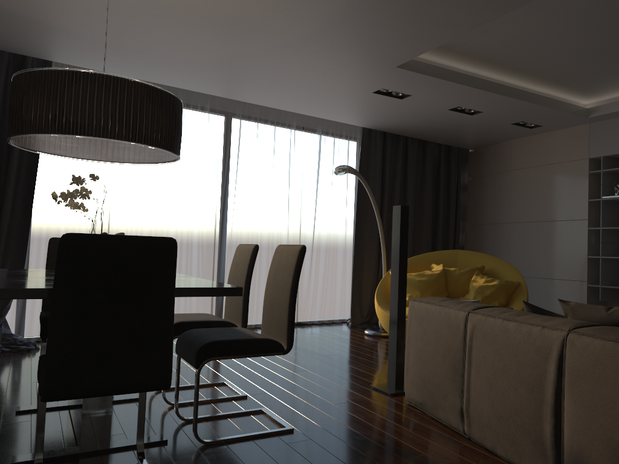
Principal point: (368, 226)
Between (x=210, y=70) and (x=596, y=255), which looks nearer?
(x=210, y=70)

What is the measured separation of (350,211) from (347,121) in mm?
1295

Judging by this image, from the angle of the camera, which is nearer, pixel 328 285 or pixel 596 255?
pixel 596 255

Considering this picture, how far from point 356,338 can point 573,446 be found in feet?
12.9

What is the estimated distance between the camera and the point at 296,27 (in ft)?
12.3

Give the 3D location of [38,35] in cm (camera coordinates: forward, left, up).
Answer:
(406, 251, 146)

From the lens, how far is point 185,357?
2648mm

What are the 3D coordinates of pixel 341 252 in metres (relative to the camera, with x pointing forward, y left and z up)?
(6.99, 0.35, -0.34)

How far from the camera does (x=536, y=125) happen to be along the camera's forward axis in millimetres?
6361

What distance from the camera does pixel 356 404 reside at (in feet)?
10.7

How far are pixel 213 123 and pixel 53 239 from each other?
2.67m

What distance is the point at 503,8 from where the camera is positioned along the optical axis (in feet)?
11.0

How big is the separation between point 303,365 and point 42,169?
10.0 feet

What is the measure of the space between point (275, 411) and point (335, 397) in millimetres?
478

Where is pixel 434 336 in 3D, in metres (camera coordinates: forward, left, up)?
(2.97, -0.37, -0.62)

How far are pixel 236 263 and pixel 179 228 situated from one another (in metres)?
2.42

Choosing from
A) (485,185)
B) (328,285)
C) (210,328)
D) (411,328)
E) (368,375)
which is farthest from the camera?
(485,185)

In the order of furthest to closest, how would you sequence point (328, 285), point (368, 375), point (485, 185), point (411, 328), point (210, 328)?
point (485, 185), point (328, 285), point (368, 375), point (411, 328), point (210, 328)

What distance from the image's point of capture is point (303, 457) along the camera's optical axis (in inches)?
94.5

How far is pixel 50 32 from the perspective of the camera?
4.00 metres

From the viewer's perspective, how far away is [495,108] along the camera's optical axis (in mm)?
5599

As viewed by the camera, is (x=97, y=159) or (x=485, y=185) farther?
(x=485, y=185)

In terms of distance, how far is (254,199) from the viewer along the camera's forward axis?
629 cm
